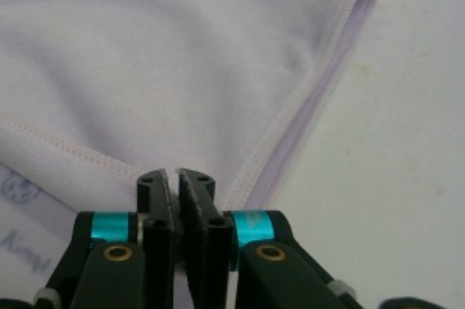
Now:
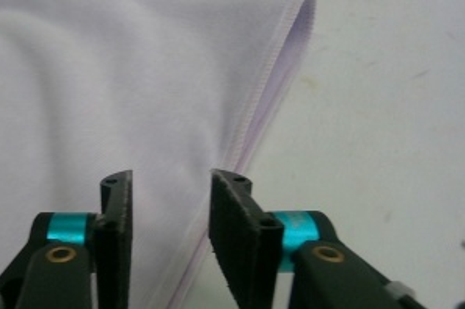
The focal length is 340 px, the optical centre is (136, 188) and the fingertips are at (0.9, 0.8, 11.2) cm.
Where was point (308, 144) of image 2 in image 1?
[361, 124]
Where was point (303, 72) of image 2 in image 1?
[357, 59]
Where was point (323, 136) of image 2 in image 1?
[376, 118]
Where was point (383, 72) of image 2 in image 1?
[436, 62]
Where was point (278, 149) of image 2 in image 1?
[333, 127]
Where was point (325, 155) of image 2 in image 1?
[378, 134]
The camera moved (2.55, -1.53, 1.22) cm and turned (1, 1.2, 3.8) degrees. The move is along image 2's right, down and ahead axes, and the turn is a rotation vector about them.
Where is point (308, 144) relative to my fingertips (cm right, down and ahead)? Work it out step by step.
Match in image 1: (361, 124)
Lens distortion: small
Corrected for the turn = (361, 124) rotated by (-1, -1.2, -3.8) degrees = (346, 117)
Shift in x = 346 − 308 = 38 px
Pixels from centre = 346 − 136 = 210 px
Depth = (focal length × move right − pixels from centre × move ahead) ÷ shift = (340 × 2.55 − 210 × 1.22) ÷ 38 = (867 − 256.2) ÷ 38 = 610.8 ÷ 38 = 16.1 cm
Right of the camera = (x − centre x) × depth ÷ focal length = (308 − 136) × 16.1 ÷ 340 = 8.1 cm
Down from the camera = (y − centre y) × depth ÷ focal length = (144 − 188) × 16.1 ÷ 340 = -2.1 cm
Offset = (right, down, depth) − fingertips = (8.1, -2.1, 16.1) − (0.9, 0.8, 11.2) = (7.2, -2.9, 4.9) cm
Would closing now pinch that exact spot? no
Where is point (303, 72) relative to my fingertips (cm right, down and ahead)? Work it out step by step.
Match in image 1: (357, 59)
Lens distortion: small
Corrected for the turn = (357, 59) rotated by (-1, -1.2, -3.8) degrees = (337, 54)
Shift in x = 337 − 303 = 34 px
Pixels from centre = 337 − 136 = 201 px
Depth = (focal length × move right − pixels from centre × move ahead) ÷ shift = (340 × 2.55 − 201 × 1.22) ÷ 34 = (867 − 245.22) ÷ 34 = 621.78 ÷ 34 = 18.3 cm
Right of the camera = (x − centre x) × depth ÷ focal length = (303 − 136) × 18.3 ÷ 340 = 9.0 cm
Down from the camera = (y − centre y) × depth ÷ focal length = (72 − 188) × 18.3 ÷ 340 = -6.2 cm
Offset = (right, down, depth) − fingertips = (9.0, -6.2, 18.3) − (0.9, 0.8, 11.2) = (8.1, -7.0, 7.1) cm
Would closing now pinch that exact spot? no
